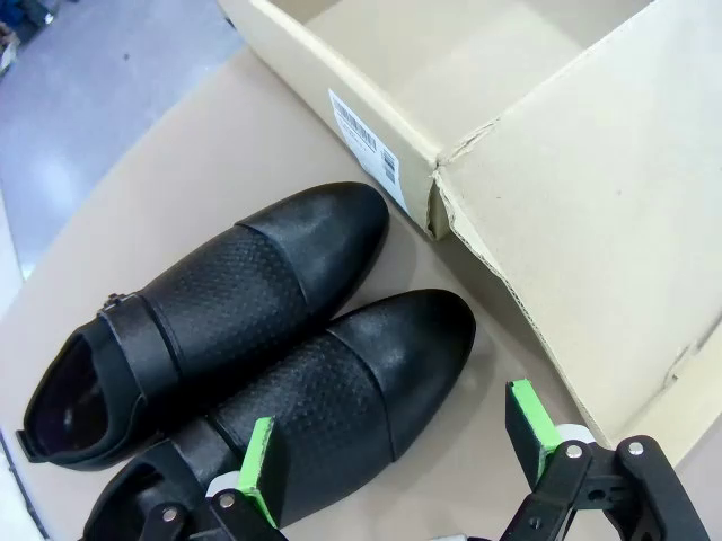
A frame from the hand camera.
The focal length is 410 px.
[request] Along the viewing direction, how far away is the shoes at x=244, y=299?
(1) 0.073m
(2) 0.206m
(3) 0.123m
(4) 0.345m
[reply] (2)
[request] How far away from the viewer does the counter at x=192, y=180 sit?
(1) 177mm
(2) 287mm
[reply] (2)
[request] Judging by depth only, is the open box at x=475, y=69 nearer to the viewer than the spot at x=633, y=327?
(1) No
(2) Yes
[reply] (1)
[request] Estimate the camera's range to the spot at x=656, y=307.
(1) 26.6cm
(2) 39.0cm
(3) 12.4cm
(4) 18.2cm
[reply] (4)
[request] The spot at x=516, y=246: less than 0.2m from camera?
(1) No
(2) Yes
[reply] (2)
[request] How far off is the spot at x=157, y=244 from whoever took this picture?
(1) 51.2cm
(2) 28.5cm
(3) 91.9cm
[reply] (2)
